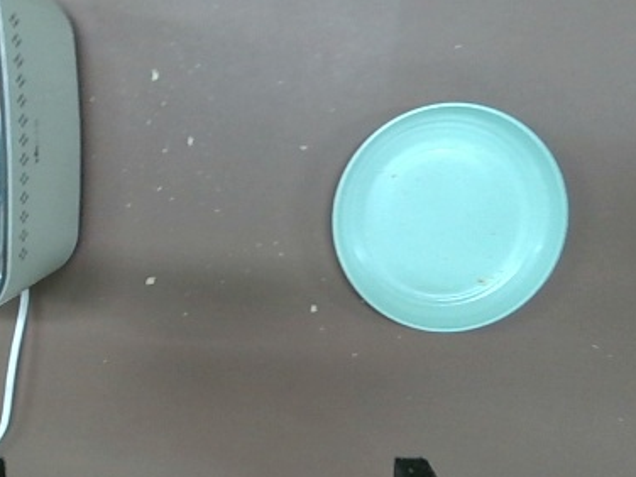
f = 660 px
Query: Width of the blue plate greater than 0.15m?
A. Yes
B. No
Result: A
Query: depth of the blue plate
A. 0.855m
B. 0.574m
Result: B
